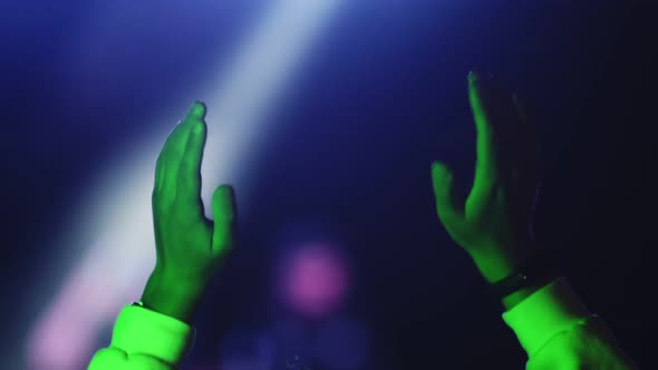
Input: Tell me how far into the scene the wristwatch sits, measured from the camera. Answer in a sentence.
Output: Looking through the camera, the wristwatch is about 62.5 cm away.
Input: Compute the depth of the spot at pixel (501, 176) in camera coordinates. Answer in a sentence.
Output: In this image, the depth of the spot at pixel (501, 176) is roughly 63.9 cm.
Input: I'm wondering how far the wristwatch @ (528, 274) is from the spot at pixel (501, 176). Answer in a sentence.
Output: A straight line from the spot at pixel (501, 176) to the wristwatch @ (528, 274) would be 9.4 cm long.
